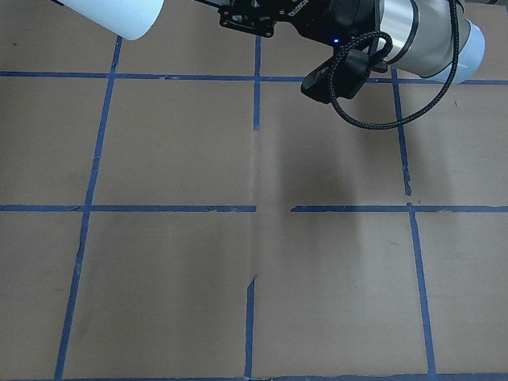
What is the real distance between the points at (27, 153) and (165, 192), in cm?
22.8
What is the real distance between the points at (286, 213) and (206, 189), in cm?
12.9
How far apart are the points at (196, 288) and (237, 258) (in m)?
0.071
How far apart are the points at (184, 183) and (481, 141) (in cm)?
49.0
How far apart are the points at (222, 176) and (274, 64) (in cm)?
23.4
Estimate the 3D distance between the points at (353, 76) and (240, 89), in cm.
46.0
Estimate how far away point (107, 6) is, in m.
0.454
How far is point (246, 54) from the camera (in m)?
0.994
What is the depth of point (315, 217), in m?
0.849
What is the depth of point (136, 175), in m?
0.869
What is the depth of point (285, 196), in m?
0.865
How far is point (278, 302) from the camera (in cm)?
78.3
